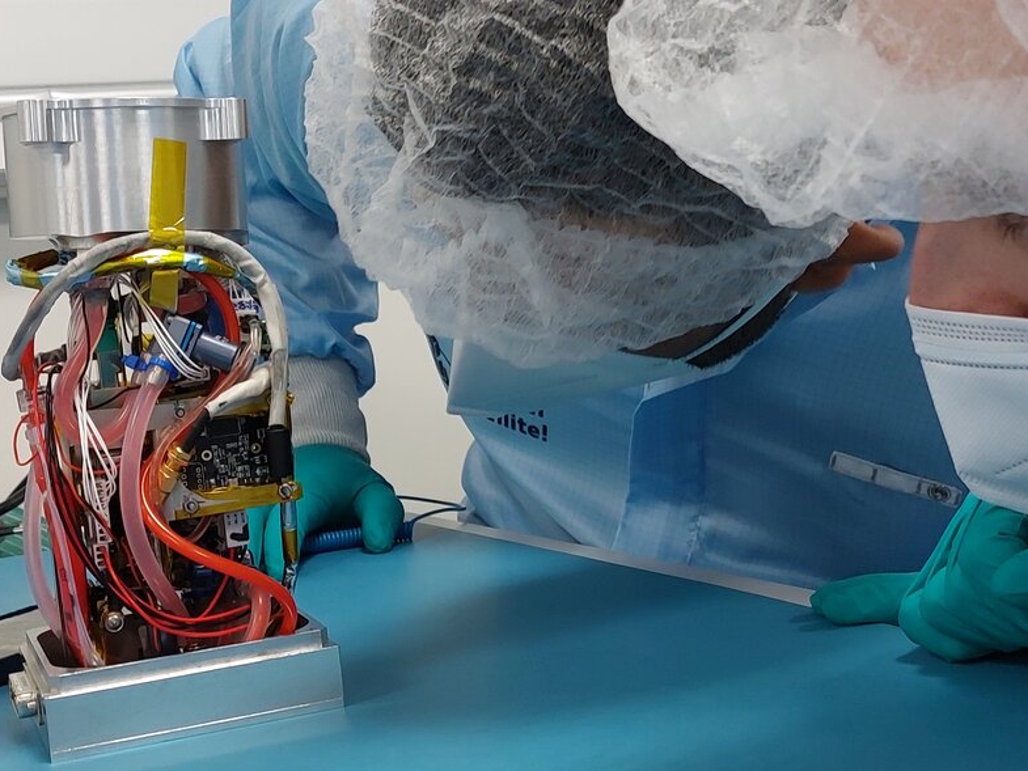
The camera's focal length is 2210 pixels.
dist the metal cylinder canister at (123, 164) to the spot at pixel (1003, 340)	276mm.
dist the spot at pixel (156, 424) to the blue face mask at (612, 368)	205mm.
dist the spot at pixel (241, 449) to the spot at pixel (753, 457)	355mm.
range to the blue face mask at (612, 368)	843mm.
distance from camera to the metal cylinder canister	687mm.
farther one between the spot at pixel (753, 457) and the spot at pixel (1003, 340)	The spot at pixel (753, 457).
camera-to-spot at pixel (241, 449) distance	712mm.
